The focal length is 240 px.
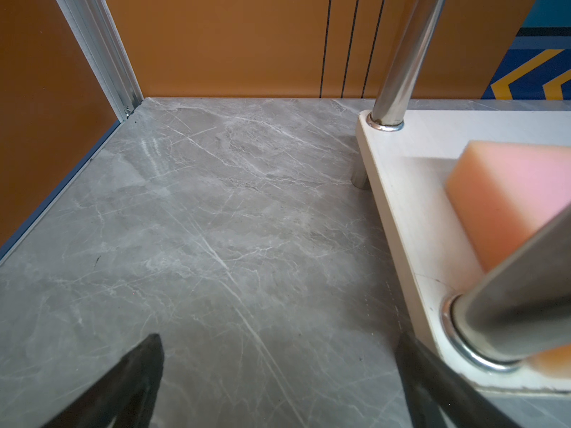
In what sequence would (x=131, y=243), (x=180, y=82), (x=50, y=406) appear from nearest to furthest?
(x=50, y=406) < (x=131, y=243) < (x=180, y=82)

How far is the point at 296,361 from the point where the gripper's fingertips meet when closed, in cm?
6.9

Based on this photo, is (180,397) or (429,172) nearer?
(180,397)

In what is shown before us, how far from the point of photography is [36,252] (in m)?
0.20

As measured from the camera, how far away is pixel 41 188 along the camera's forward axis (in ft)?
0.85

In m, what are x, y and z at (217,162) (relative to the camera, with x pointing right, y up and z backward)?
(-0.080, 0.057, -0.278)

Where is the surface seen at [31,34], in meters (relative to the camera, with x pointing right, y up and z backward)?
(-0.294, 0.195, -0.267)

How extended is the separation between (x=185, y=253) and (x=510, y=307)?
0.653 feet

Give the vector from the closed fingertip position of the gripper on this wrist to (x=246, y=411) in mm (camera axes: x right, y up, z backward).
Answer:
(-19, -55, -42)

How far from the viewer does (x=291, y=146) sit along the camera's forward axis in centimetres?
29.8

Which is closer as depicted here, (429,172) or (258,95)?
(429,172)

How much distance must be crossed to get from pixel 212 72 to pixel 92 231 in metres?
0.30

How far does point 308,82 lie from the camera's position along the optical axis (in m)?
0.41

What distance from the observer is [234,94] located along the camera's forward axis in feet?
1.38

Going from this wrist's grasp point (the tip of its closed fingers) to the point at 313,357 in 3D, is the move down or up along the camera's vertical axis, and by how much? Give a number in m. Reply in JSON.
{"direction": "down", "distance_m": 0.035}

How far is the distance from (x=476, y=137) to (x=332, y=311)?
170 mm

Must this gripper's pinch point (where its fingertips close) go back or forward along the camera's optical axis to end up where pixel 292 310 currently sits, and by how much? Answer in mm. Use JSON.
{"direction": "forward", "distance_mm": 77}

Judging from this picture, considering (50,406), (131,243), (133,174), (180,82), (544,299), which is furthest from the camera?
(180,82)

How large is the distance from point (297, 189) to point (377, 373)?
0.520ft

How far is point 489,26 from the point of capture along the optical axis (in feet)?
1.15

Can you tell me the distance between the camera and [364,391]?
0.469ft

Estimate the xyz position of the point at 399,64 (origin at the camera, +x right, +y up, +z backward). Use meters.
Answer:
(0.080, 0.098, -0.168)

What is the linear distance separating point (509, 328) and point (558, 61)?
1.734ft

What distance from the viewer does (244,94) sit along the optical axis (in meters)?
0.42

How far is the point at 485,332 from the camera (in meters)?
0.09

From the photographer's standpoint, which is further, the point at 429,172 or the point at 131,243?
the point at 131,243

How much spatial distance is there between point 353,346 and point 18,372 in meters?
0.21
